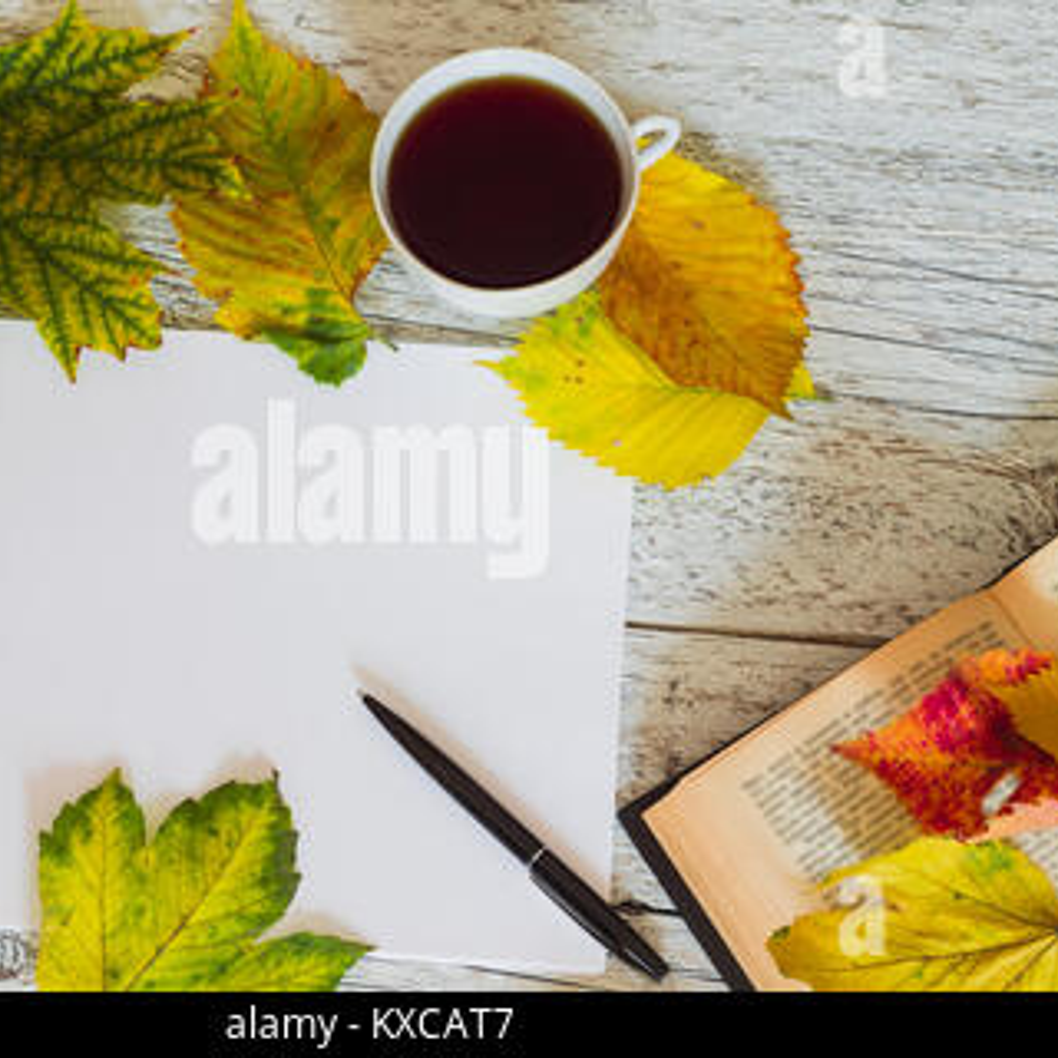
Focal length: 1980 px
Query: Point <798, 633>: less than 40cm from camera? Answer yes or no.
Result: No
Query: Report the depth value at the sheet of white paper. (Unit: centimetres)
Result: 67.2cm
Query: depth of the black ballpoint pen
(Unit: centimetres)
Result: 64.9cm
